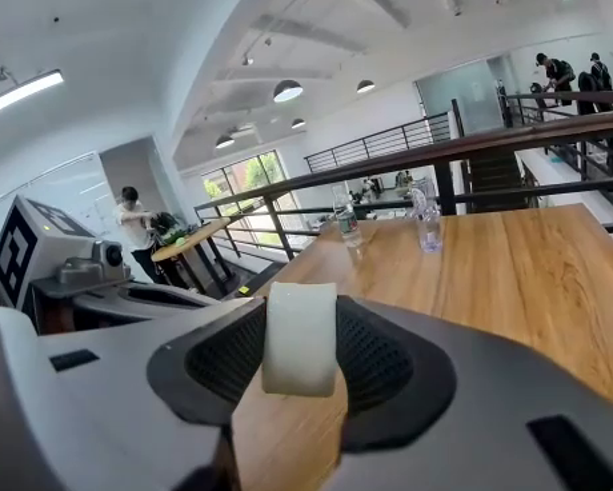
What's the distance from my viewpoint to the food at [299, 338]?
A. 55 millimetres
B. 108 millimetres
B
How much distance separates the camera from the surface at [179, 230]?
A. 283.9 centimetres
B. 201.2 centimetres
B
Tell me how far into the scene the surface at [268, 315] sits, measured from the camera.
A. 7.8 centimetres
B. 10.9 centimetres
B
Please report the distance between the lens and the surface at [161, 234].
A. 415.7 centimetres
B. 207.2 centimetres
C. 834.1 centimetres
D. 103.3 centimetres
B
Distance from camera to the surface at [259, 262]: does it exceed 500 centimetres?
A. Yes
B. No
B
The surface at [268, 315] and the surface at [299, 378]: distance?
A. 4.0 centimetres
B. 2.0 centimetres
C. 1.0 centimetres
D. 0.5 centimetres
A
